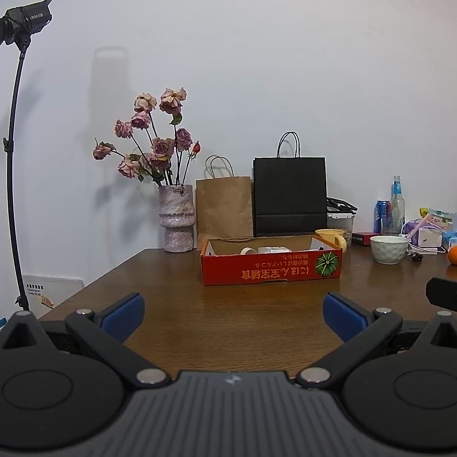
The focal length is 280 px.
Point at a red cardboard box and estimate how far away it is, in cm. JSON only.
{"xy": [314, 258], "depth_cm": 62.1}
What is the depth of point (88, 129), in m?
1.061
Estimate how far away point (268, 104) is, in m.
1.023
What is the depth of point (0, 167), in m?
1.092
